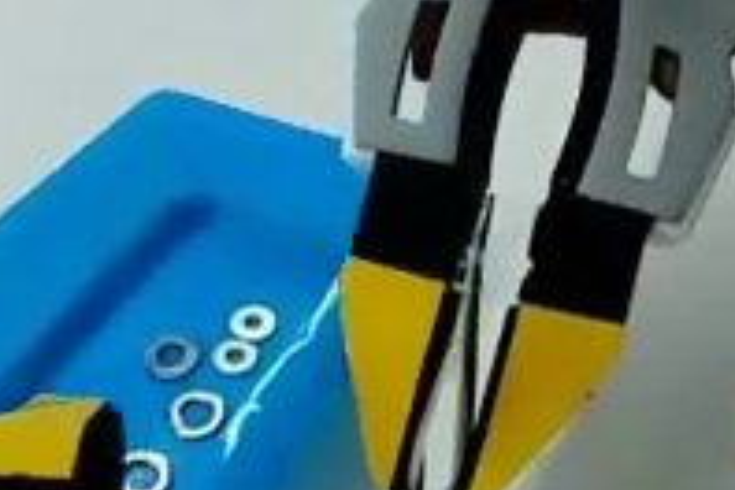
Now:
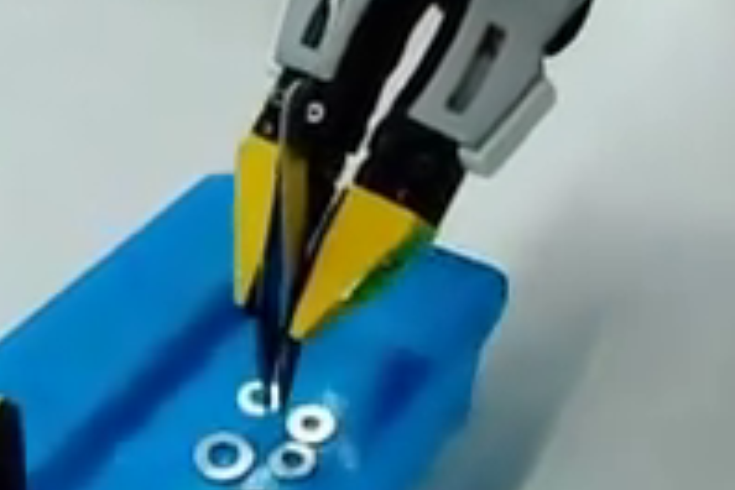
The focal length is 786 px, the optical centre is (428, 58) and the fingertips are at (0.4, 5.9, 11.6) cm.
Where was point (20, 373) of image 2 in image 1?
out of view
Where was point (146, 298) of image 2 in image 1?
[98, 212]
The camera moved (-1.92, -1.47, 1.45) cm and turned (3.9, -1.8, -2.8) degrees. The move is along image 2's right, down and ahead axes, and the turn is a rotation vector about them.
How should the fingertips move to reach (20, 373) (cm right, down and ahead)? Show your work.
Match in image 1: out of view, so can't triangulate
Depth ≈ 20.4 cm
Right of the camera ≈ -12.5 cm
Down from the camera ≈ 9.7 cm
Offset = (right, down, depth) − fingertips = (-12.5, 9.7, 20.4) − (0.4, 5.9, 11.6) = (-12.9, 3.8, 8.8) cm
Between the fingers? no
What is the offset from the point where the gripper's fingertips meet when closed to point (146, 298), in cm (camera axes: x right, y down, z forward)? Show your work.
Match in image 1: (98, 212)
Lens distortion: too large to triangulate
Depth ≈ 25.5 cm
Right of the camera ≈ -9.9 cm
Down from the camera ≈ 8.5 cm
Offset = (right, down, depth) − fingertips = (-9.9, 8.5, 25.5) − (0.4, 5.9, 11.6) = (-10.3, 2.6, 13.9) cm
Between the fingers? no
